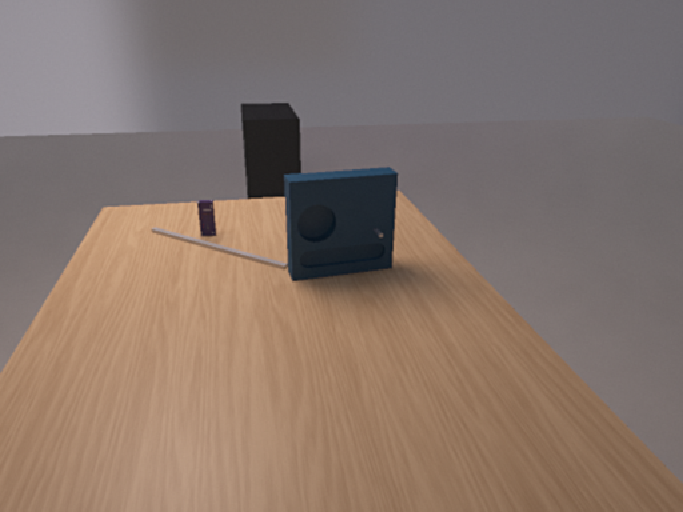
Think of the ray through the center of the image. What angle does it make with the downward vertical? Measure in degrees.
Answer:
64 degrees
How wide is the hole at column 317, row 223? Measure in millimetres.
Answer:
50 mm
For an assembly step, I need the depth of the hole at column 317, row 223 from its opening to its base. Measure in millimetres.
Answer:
17 mm
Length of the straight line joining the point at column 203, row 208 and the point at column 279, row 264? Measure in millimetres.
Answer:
169 mm
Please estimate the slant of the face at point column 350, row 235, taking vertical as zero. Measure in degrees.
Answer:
0 degrees
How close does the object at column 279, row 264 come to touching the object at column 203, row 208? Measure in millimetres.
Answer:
18 mm
